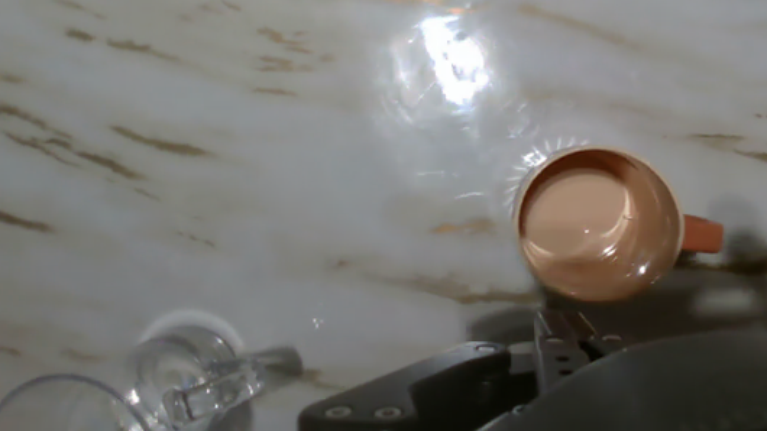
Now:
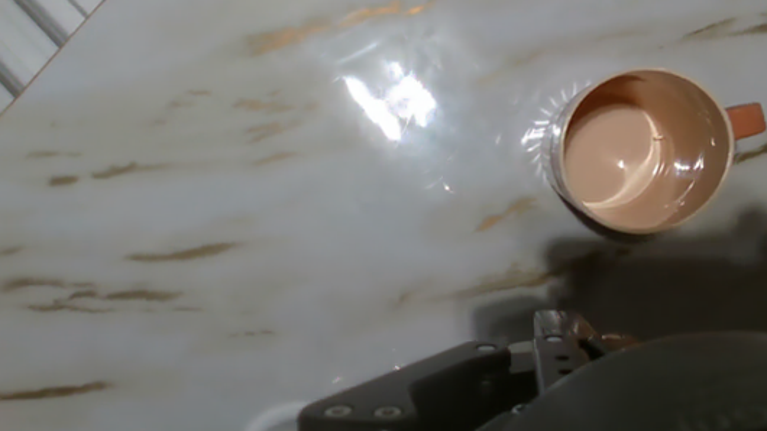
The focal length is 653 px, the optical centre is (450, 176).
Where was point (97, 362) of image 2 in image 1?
[48, 208]
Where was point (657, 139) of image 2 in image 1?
[626, 218]
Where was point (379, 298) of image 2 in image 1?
[319, 256]
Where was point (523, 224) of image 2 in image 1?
[474, 244]
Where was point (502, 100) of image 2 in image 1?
[502, 124]
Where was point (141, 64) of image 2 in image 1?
out of view
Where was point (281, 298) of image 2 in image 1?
[232, 220]
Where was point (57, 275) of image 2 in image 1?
[42, 116]
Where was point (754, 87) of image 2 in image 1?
[735, 207]
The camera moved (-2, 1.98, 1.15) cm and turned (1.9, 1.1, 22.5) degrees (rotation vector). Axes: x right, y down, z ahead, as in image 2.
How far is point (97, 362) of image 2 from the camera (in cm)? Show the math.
In image 1: (48, 208)
Lens distortion: small
With the camera's turn undone = (48, 208) rotated by (-1.9, -1.1, -22.5) degrees = (76, 386)
Disparity in y = 386 - 362 = 24 px
Pixels from centre = 386 - 176 = 210 px
Depth = (focal length · move down - pixels from centre · move ahead) / disparity = (653 · 1.98 - 210 · 1.15) / 24 = (1292.94 - 241.5) / 24 = 1051.44 / 24 = 43.8 cm
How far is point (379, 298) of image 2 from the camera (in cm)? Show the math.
In image 1: (319, 256)
Lens distortion: small
With the camera's turn undone = (319, 256) rotated by (-1.9, -1.1, -22.5) degrees = (351, 325)
Disparity in x = 351 - 379 = -28 px
Pixels from centre = 351 - 450 = -99 px
Depth = (focal length · move right - pixels from centre · move ahead) / disparity = (653 · (-2) - (-99) · 1.15) / (-28) = (-1306 - (-113.85)) / (-28) = -1192.15 / (-28) = 42.6 cm
